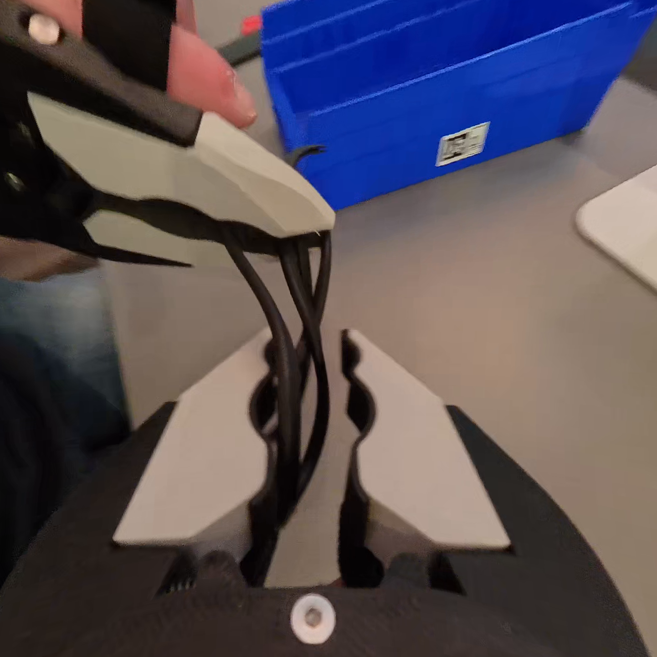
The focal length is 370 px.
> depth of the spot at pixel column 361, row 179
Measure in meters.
Looks like 0.361 m.
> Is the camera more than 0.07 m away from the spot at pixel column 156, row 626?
nope
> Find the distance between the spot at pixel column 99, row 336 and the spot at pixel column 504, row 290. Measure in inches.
Around 15.5 in, point to point.
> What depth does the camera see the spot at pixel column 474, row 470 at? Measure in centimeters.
The depth is 7.5 cm.
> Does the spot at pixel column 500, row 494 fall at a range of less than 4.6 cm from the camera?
nope
